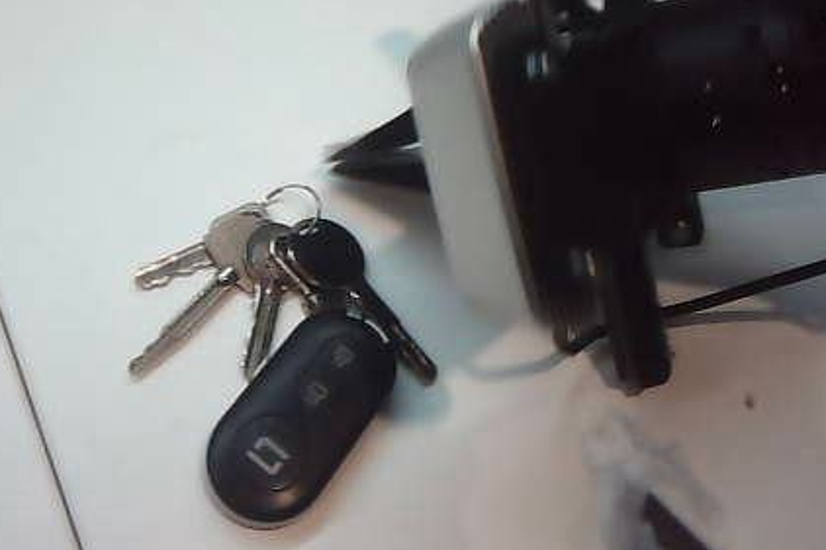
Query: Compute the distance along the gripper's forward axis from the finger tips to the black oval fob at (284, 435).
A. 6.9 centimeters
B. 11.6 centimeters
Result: B.
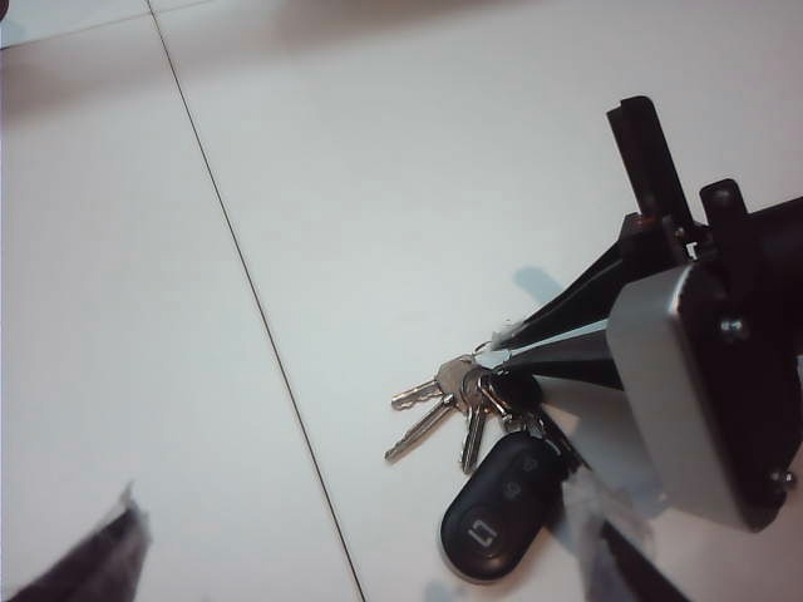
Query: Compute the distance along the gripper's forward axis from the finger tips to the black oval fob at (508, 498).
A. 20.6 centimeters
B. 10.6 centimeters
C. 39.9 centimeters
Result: B.
